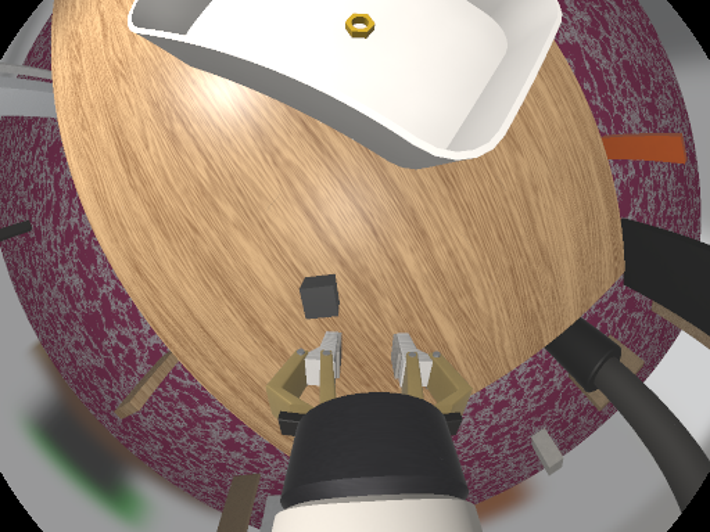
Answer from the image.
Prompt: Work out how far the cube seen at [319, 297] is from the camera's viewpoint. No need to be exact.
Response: ~18 cm.

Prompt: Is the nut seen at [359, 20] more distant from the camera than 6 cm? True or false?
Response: True.

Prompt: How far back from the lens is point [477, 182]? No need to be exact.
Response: ~18 cm.

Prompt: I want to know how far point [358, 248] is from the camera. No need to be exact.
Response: ~19 cm.

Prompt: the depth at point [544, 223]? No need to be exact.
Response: ~19 cm.

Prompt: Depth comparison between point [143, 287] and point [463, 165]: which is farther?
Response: Point [143, 287].

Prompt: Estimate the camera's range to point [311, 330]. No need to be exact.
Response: ~21 cm.

